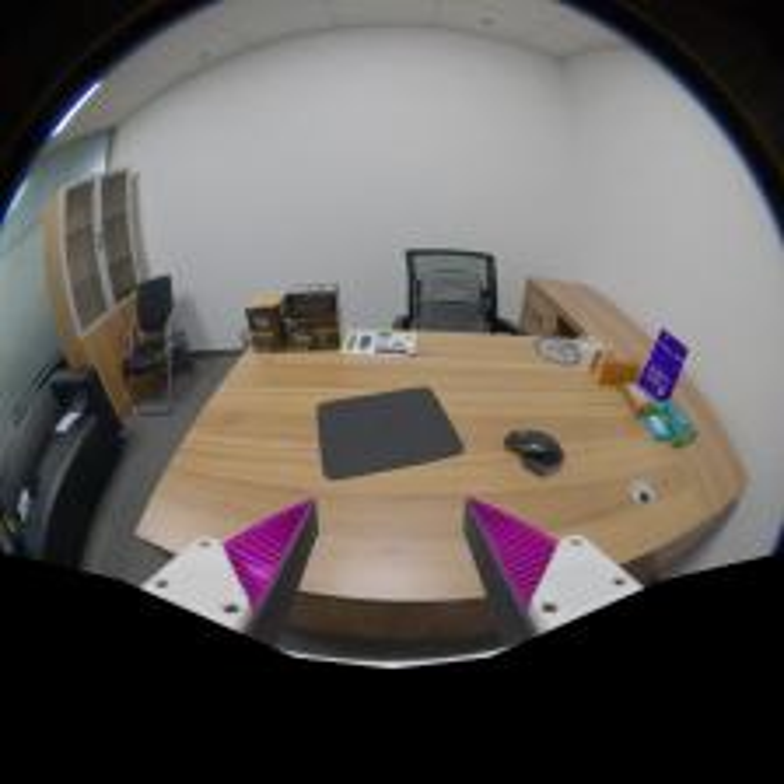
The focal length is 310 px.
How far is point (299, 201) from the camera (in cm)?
159.4
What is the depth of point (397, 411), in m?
0.63
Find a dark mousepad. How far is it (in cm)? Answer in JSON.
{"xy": [390, 432], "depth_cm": 58.3}
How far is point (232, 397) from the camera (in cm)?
66.7
